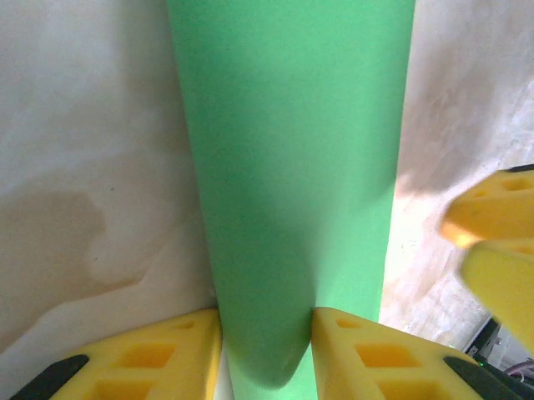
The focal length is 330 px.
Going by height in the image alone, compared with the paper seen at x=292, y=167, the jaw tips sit lower.
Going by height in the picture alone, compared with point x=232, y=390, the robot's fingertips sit higher.
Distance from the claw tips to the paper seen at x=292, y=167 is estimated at 5 centimetres.
